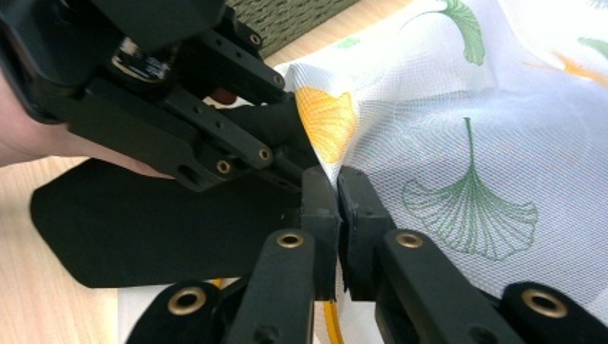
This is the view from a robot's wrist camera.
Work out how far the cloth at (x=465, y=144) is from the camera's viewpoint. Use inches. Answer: Around 7.9 in
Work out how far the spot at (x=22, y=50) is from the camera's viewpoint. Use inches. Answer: Around 3.3 in
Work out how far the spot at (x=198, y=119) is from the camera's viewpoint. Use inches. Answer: Around 4.6 in
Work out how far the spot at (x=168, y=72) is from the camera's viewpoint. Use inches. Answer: Around 4.2 in
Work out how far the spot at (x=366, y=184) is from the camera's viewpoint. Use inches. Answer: Around 3.7 in
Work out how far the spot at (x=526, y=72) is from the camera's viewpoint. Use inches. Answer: Around 9.2 in
